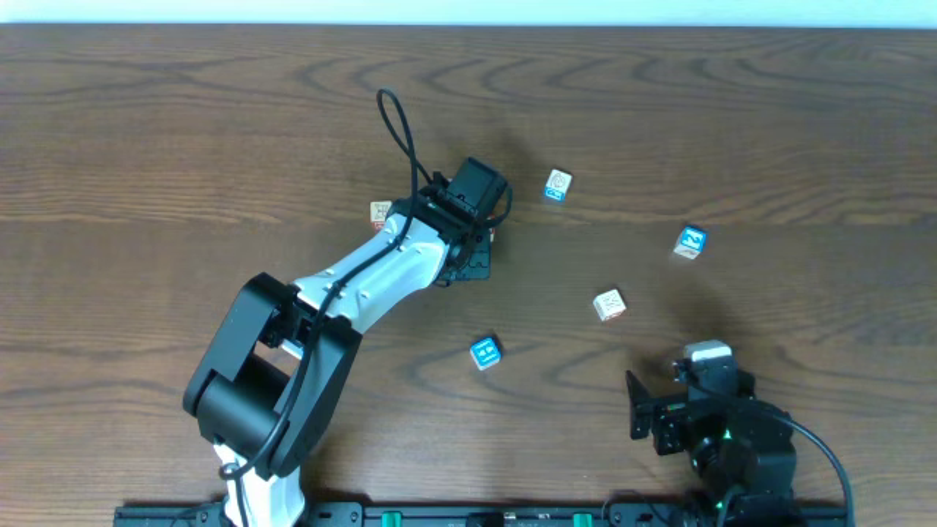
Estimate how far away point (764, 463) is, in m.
0.58
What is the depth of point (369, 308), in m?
0.53
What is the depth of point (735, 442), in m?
0.61
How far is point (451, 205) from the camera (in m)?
0.71
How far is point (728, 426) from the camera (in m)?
0.61
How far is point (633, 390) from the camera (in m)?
0.76
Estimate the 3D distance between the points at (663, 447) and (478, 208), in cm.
33.5
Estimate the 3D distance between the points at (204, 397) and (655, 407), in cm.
46.9
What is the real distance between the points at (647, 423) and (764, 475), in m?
0.17
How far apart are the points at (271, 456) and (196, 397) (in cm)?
7.0
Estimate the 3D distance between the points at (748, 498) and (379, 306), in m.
0.38
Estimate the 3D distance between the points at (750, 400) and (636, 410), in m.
0.13
